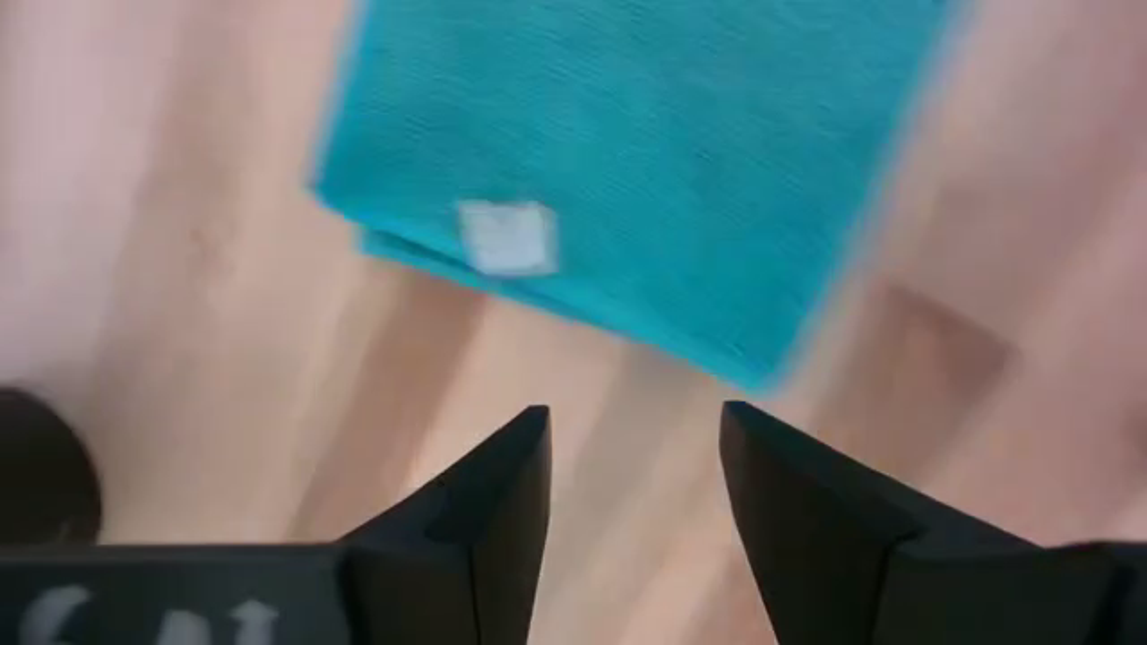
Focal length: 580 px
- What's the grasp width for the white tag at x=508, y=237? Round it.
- 3 centimeters
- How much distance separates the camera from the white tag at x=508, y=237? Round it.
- 17 centimeters
